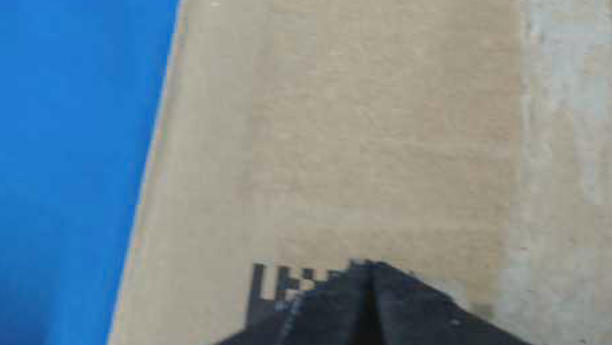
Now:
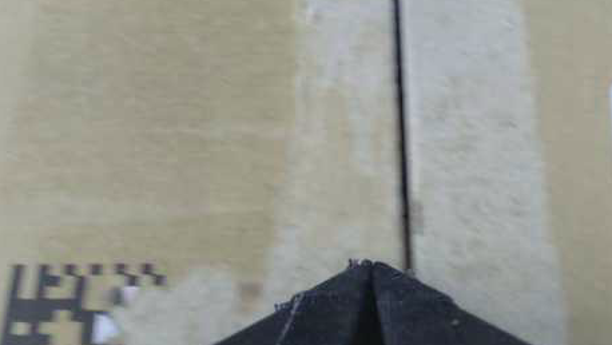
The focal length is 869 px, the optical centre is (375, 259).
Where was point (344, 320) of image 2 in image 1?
on the gripper
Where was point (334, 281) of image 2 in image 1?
on the gripper
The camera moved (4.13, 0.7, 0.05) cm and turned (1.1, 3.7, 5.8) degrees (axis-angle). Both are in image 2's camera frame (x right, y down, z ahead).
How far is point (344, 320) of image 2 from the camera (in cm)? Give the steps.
Same point in image 1: it moves with the camera, so can't triangulate
Depth by eye: about 12.4 cm
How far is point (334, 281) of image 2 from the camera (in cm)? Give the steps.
Same point in image 1: it moves with the camera, so can't triangulate
Depth by eye: about 14.7 cm
